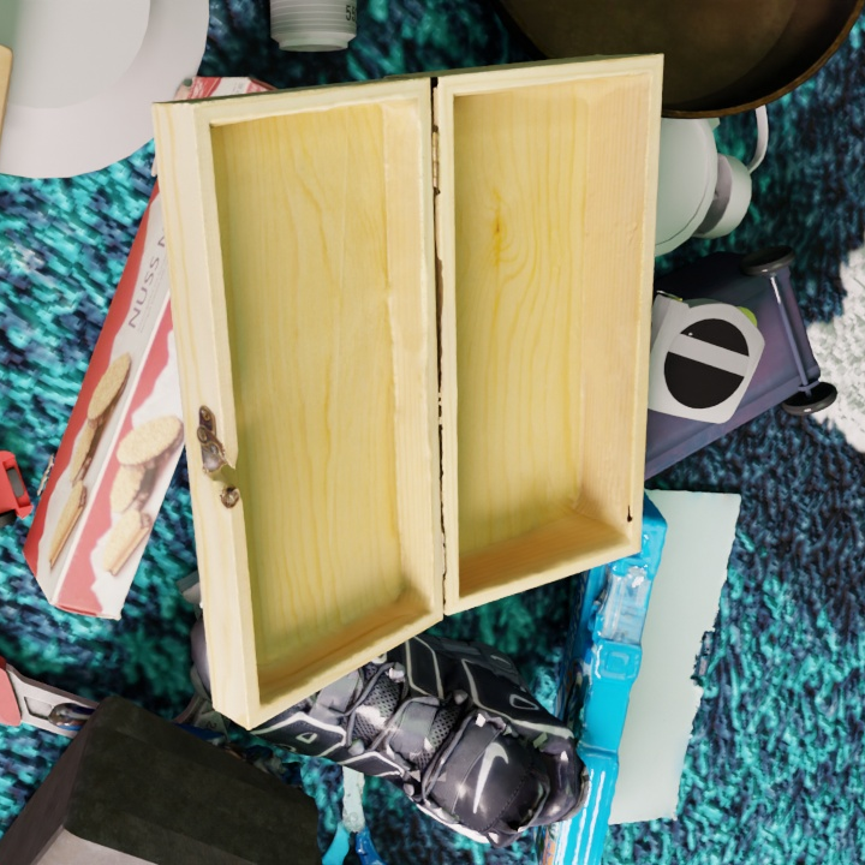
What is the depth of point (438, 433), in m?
0.449
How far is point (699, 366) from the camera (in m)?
0.571
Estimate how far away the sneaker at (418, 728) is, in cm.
59.2
